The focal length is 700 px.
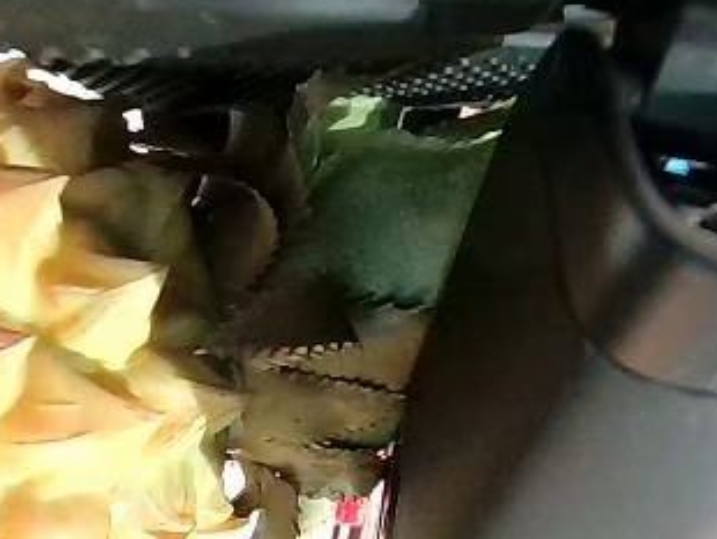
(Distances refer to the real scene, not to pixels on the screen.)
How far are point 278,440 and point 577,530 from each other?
4.0 cm

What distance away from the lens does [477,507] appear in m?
0.07

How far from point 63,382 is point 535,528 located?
5.2 cm

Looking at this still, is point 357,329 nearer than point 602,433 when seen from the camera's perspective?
No

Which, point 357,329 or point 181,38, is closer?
point 181,38

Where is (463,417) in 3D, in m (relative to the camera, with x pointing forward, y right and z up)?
(0.072, 0.011, -0.016)

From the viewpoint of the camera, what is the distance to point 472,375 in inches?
2.76

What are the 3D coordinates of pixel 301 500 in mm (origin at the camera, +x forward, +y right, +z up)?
(99, -8, -34)

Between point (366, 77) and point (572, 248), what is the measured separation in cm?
3.5

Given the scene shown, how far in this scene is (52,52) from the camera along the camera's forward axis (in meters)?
0.06

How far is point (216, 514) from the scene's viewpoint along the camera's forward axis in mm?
87

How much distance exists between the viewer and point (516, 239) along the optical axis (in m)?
0.06

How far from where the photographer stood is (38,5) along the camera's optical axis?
0.06 m

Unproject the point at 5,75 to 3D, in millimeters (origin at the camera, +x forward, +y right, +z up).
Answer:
(82, -41, 22)

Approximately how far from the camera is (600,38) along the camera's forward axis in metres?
0.06

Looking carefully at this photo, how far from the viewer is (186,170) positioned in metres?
0.09

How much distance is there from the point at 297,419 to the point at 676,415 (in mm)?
48

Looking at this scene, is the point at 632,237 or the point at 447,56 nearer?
the point at 632,237

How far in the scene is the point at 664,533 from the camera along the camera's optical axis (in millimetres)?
66

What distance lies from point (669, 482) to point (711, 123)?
0.102ft
